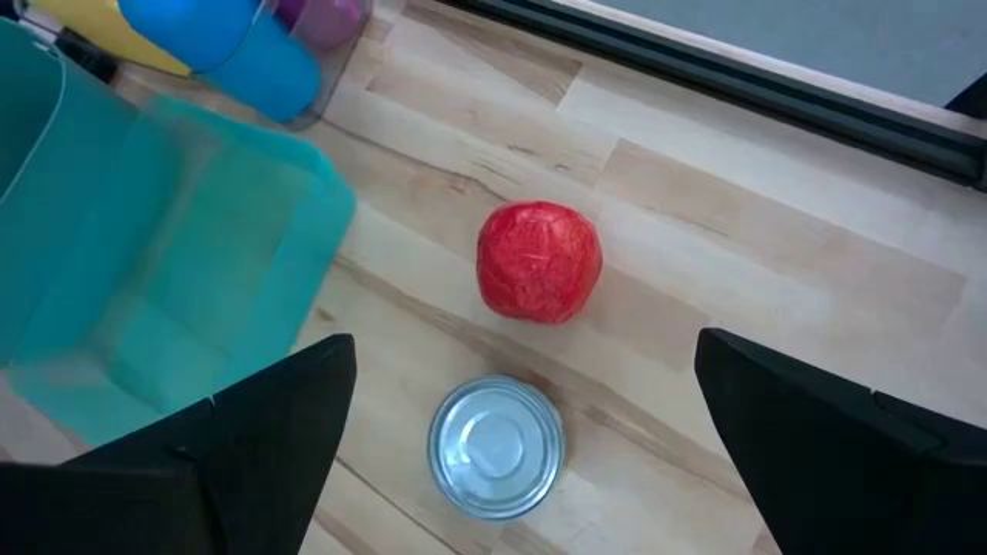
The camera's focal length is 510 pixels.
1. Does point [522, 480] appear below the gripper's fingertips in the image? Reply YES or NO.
YES.
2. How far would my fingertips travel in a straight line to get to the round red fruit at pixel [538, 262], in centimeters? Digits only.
17.6
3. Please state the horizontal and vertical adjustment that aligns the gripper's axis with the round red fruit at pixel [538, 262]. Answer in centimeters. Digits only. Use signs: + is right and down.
(1.7, 3.5)
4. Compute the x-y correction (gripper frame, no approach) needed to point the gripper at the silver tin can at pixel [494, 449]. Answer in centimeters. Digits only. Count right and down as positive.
(-0.8, 15.2)
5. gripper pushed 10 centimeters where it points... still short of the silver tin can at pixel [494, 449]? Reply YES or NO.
YES.
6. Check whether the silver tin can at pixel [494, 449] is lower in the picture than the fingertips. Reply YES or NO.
YES.
